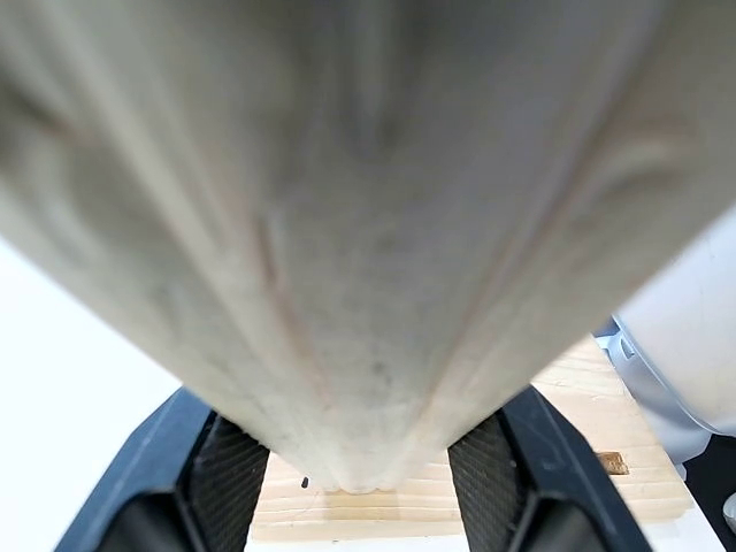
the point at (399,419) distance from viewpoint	6 cm
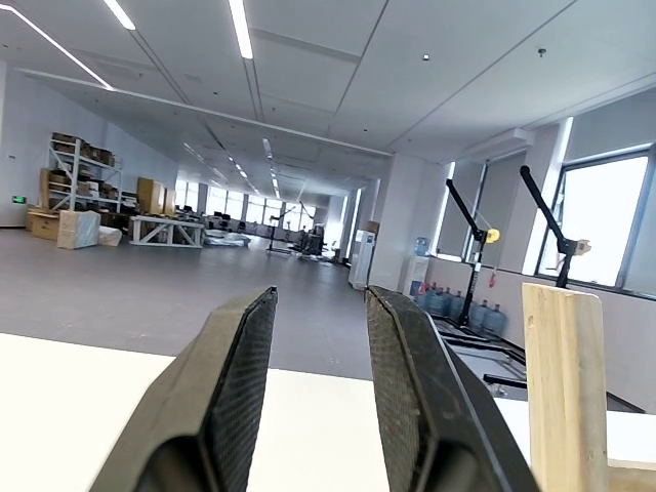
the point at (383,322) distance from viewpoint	8 cm
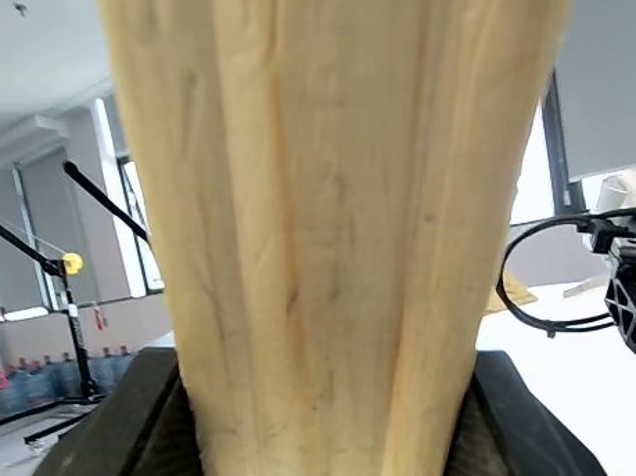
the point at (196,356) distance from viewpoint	6 cm
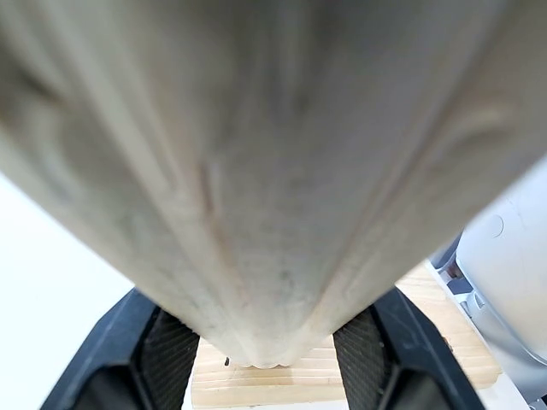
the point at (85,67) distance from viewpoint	3 cm
